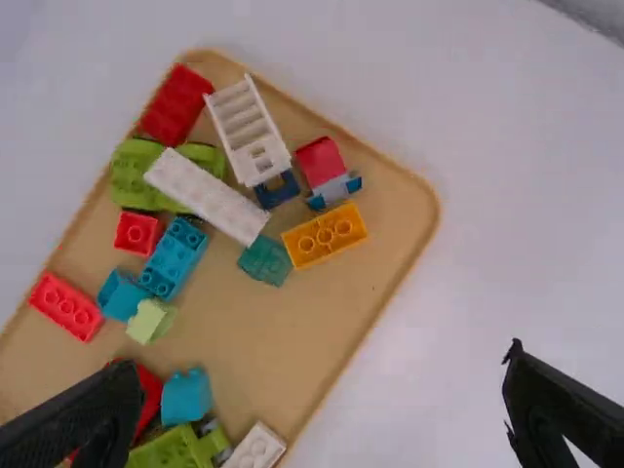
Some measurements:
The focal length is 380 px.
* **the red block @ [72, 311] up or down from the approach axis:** down
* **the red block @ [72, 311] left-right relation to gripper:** left
